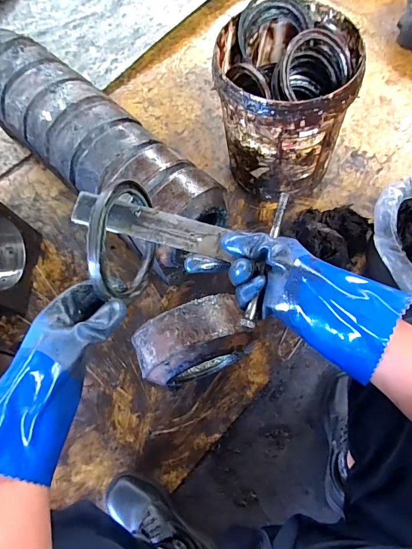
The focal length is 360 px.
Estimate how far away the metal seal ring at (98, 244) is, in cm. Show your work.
Edges: (122, 180), (122, 300)
Real size ≈ 15.5 cm
Size in the image = 300 - 180 = 120 px
Depth = focal length · real size / size in the image = 360 · 15.5 / 120 = 46.5 cm
